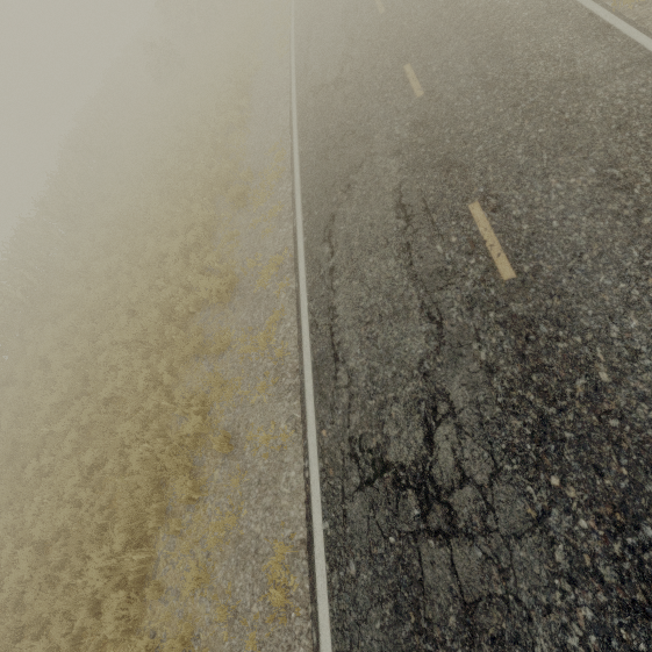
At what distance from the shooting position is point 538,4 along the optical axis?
27.5 ft

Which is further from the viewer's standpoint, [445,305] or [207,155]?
[207,155]

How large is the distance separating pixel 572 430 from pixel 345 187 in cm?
665

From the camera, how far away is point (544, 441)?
443 cm

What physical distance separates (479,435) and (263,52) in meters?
19.5

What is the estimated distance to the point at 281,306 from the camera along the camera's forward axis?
8.13 m

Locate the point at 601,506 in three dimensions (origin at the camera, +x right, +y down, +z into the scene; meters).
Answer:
(2.84, 1.85, 3.94)

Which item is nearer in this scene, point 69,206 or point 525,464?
point 525,464

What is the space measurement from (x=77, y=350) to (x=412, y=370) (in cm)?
1082

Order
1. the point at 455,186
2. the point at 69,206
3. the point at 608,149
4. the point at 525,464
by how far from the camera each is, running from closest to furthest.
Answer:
the point at 525,464
the point at 608,149
the point at 455,186
the point at 69,206

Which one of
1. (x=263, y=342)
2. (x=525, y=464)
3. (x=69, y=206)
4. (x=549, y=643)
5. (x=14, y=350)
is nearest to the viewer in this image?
(x=549, y=643)

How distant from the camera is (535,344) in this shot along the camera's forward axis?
4.96 metres

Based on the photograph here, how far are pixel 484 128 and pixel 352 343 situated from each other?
5.04 meters

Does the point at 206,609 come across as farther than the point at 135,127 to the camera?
No

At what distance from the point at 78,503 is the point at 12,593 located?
86.5 inches

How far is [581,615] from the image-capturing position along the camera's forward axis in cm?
366

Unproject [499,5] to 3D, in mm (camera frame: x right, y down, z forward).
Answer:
(4319, -8021, 9071)

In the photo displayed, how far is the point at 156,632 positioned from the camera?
6.10m

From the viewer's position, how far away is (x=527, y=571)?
13.1 feet

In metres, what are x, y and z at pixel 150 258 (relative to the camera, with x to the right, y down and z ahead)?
(-5.71, -2.20, 11.94)

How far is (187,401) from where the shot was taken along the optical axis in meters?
8.05

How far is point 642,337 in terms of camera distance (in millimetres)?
4426
